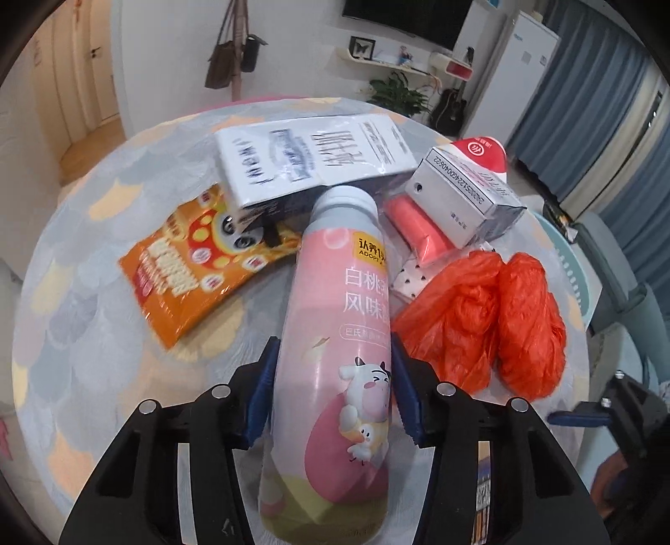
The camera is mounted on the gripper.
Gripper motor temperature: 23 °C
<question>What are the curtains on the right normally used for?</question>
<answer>They are used to cover a window, blocking light and giving privacy.</answer>
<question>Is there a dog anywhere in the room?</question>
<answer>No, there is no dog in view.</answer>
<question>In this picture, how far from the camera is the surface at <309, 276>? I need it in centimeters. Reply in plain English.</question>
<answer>Maybe 11 cm.</answer>
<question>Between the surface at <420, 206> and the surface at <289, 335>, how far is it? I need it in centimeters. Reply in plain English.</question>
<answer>12 cm</answer>
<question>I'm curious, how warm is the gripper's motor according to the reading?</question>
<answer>23 °C</answer>
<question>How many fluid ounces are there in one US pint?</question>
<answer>16 US fluid ounces</answer>
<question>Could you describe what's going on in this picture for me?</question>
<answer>A black gripper is positioned around a pink bottle with a cartoon cow on it, over a table with a scale-patterned cover. An orange snack packet, some boxes and red plastic bags are also on the table. Behind it is a living space with blue-grey curtains and a wall-mounted screen.</answer>
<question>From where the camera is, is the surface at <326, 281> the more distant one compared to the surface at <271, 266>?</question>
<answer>no</answer>
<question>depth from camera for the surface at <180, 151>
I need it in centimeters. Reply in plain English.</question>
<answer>Looks like 20 cm.</answer>
